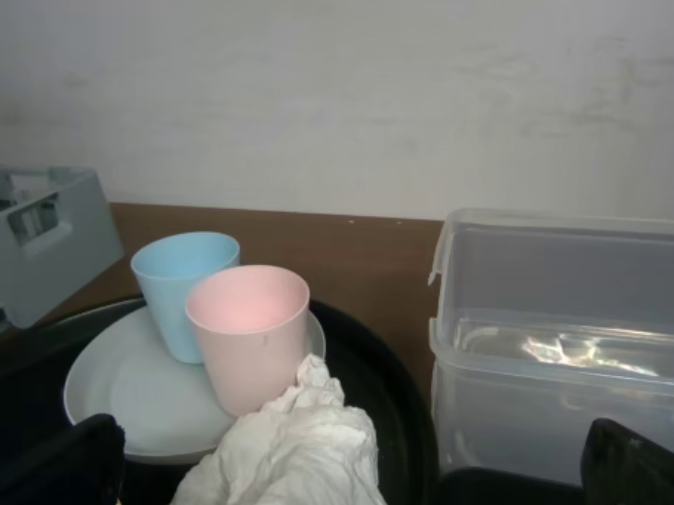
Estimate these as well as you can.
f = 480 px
distance from fingertips to the blue cup - 32 cm.
axial distance tip to the plate at pixel (128, 382) - 22 cm.
the plate at pixel (128, 382) L/R - Left.
